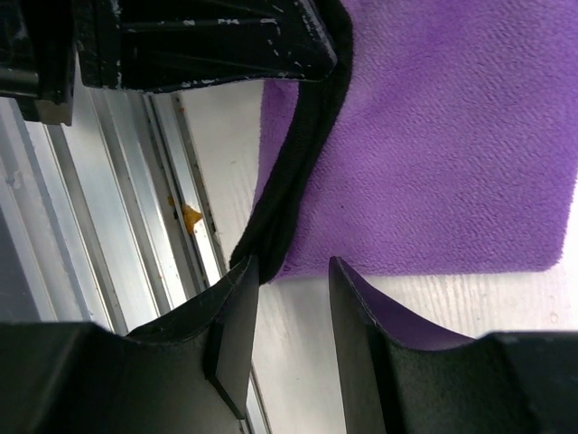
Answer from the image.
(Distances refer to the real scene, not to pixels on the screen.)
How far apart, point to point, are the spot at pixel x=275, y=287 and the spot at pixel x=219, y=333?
About 4.0 in
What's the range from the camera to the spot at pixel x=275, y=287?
About 7.1 in
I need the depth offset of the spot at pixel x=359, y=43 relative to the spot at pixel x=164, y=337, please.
About 2.8 in
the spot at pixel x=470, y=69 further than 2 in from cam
Yes
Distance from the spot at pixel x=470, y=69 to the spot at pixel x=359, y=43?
About 1.7 in
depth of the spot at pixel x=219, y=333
About 3.1 in
